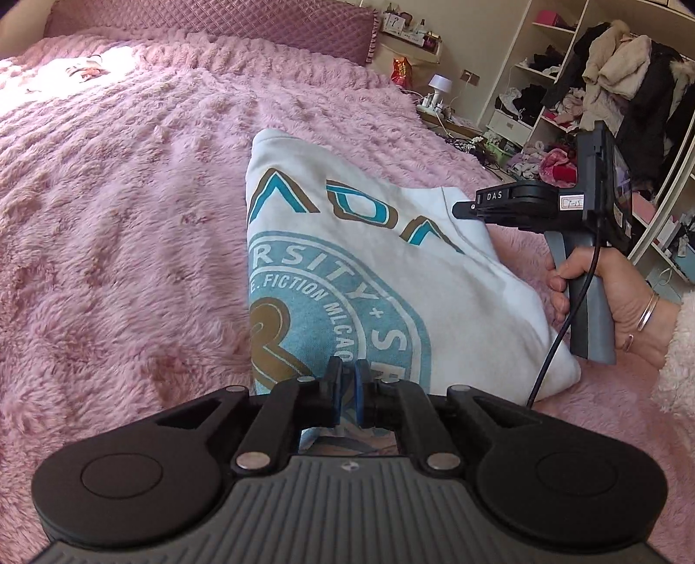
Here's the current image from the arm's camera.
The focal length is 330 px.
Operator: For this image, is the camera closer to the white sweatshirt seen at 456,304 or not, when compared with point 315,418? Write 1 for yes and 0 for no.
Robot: 0
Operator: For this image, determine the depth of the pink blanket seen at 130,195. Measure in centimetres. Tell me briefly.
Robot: Maybe 24 cm.
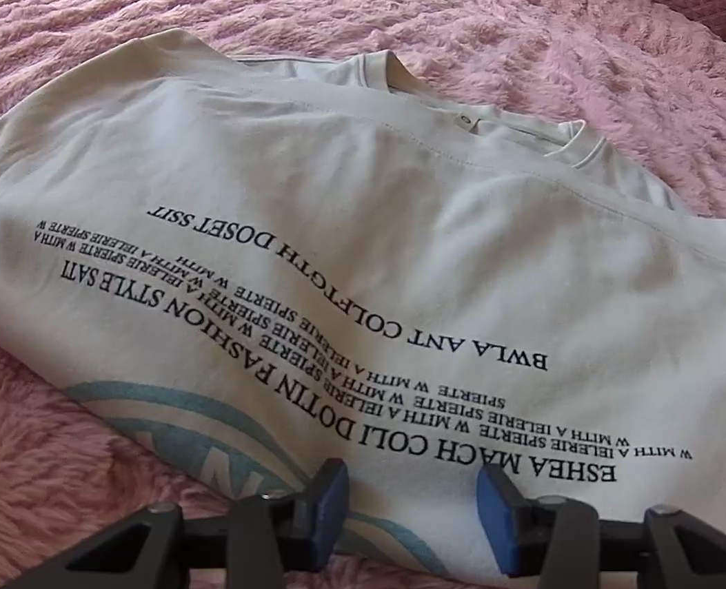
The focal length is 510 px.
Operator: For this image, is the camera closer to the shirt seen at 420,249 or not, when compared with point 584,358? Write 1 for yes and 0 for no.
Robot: 0
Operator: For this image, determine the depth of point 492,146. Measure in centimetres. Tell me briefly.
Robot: Maybe 30 cm.
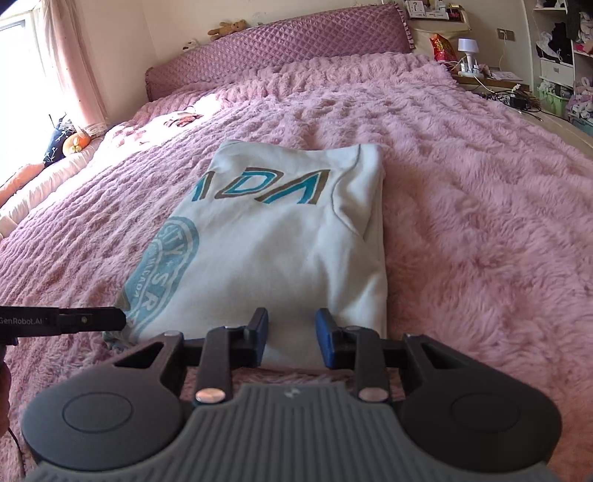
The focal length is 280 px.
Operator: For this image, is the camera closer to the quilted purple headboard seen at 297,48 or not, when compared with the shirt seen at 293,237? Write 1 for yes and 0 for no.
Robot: 0
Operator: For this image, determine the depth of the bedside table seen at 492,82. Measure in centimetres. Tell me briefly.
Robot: Maybe 82 cm.
